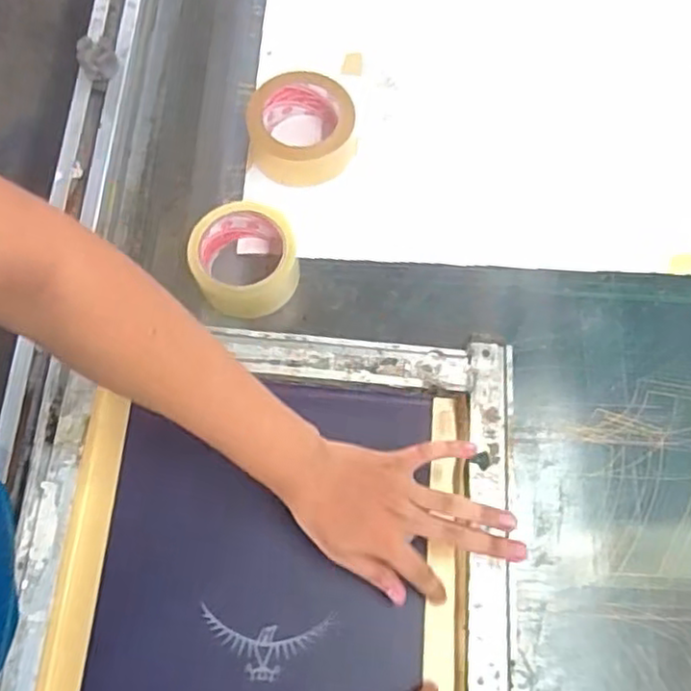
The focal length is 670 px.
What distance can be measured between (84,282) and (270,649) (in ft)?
1.078

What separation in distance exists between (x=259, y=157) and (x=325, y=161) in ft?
0.222

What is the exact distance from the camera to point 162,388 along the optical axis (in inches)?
17.20

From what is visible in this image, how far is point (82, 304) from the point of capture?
1.245ft

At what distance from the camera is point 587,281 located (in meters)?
0.653

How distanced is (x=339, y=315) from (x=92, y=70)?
357 mm

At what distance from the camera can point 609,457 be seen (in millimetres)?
598

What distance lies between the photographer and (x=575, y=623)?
1.810 feet

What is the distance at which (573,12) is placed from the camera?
789mm

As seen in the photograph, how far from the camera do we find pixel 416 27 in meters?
0.759

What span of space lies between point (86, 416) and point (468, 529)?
0.323 metres

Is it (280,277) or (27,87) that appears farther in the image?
(27,87)

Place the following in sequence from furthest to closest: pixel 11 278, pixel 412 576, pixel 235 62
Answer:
pixel 235 62 > pixel 412 576 > pixel 11 278

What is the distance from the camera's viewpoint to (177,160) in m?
0.702

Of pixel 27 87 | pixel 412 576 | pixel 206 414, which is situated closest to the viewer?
pixel 206 414

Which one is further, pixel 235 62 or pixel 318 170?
pixel 235 62

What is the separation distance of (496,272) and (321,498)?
290mm

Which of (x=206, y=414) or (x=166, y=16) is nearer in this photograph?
(x=206, y=414)

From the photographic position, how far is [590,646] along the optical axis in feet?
1.793

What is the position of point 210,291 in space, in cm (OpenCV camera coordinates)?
(-12.4, -5.0, 61.5)

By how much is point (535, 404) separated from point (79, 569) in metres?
0.410

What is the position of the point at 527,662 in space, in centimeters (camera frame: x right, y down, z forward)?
(14.7, 25.6, 54.1)

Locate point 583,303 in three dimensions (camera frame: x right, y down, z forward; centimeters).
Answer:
(23.0, -4.0, 64.6)
